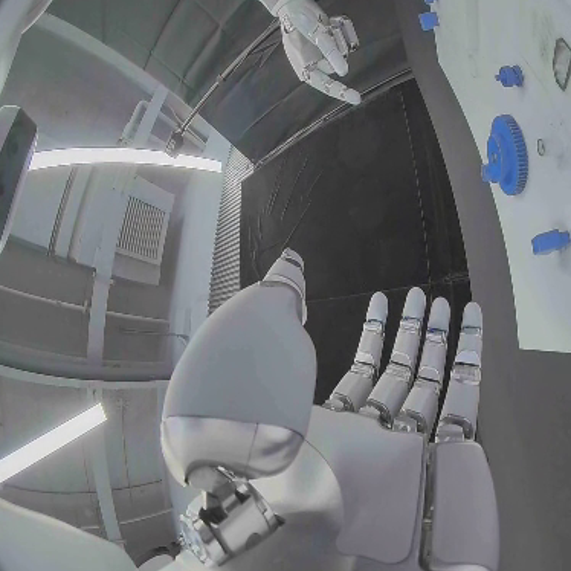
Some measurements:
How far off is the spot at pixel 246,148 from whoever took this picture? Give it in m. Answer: about 1.409 meters
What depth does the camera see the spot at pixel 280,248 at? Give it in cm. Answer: about 116.3 centimeters
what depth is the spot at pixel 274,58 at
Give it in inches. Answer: about 34.1 inches
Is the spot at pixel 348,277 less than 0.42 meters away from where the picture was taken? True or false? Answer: false
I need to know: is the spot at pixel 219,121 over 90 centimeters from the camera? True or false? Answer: true
